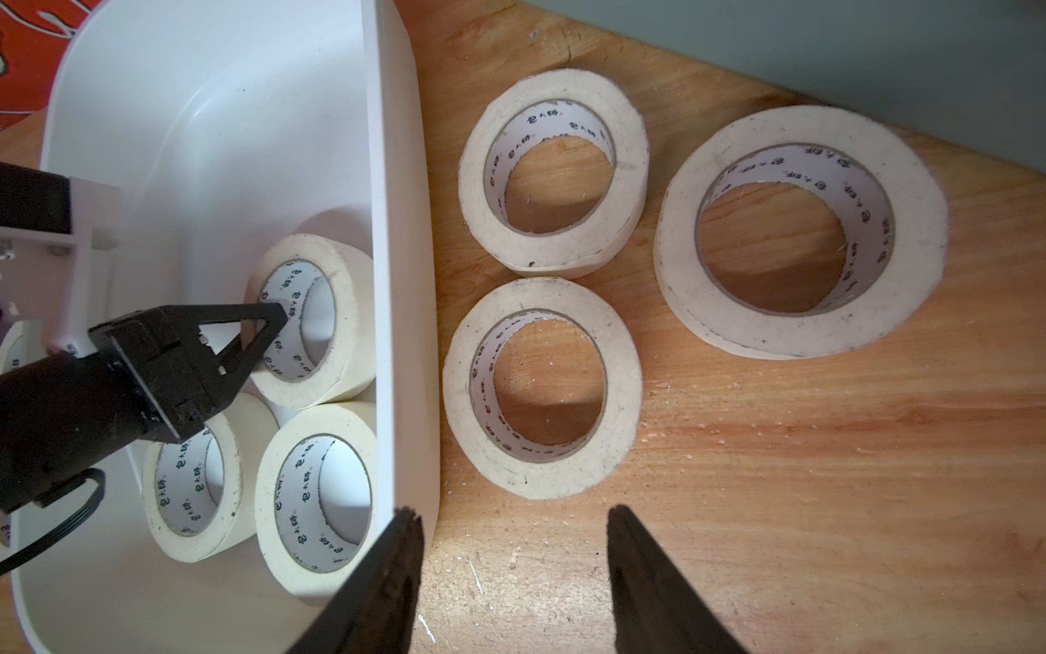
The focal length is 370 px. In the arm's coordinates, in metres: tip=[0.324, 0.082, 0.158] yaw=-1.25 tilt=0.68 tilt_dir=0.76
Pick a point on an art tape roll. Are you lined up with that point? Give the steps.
Art tape roll: pixel (561, 103)
Going straight down, the gripper lands at: (578, 448)
Offset right in the image: about -0.008 m
Offset up in the image: about 0.191 m
Image right, in the arm's axes = (cos(yaw), sin(yaw)) = (cos(-1.25), sin(-1.25)) = (0.315, -0.949)
Image up, in the arm's axes = (-sin(yaw), cos(yaw)) = (0.949, 0.315)
Move = offset right * image right + offset up * image up = -0.008 * (0.315, -0.949) + 0.191 * (0.949, 0.315) = (0.179, 0.068) m
Goal = tip + move = (0.324, 0.082) + (0.179, 0.068) = (0.503, 0.150) m
Length of the move = sqrt(0.179^2 + 0.068^2) = 0.191 m
Lined up (within 0.02 m)? 0.191 >= 0.02, so no
